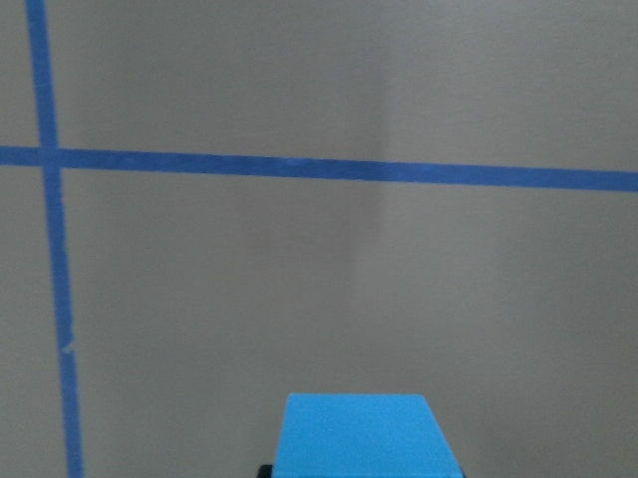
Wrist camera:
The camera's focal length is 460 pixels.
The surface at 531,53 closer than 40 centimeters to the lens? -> Yes.
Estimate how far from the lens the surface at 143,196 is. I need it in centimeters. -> About 24 centimeters.
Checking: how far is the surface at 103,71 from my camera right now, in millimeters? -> About 230 millimeters.
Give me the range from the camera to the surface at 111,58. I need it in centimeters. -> About 23 centimeters.
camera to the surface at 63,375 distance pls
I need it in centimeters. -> About 26 centimeters.
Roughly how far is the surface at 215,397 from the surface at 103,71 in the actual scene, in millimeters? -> About 182 millimeters.
